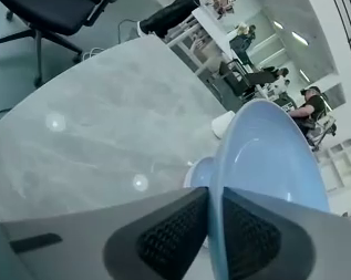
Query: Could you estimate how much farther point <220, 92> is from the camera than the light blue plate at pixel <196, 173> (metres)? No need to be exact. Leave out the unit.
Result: 2.6
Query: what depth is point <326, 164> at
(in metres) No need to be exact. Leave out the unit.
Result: 2.6
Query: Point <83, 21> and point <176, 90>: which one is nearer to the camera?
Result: point <176, 90>
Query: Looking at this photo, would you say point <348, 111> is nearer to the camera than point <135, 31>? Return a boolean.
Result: false
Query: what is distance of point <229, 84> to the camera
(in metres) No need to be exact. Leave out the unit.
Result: 2.2
